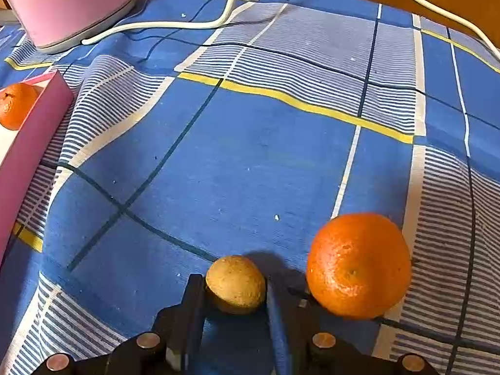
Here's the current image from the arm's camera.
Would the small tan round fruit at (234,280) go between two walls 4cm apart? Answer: Yes
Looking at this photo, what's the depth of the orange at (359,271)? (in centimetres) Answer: That's 9.3cm.
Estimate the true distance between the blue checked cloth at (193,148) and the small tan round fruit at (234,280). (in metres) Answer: The distance is about 0.085m.
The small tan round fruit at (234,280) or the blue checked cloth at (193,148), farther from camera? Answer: The blue checked cloth is further away.
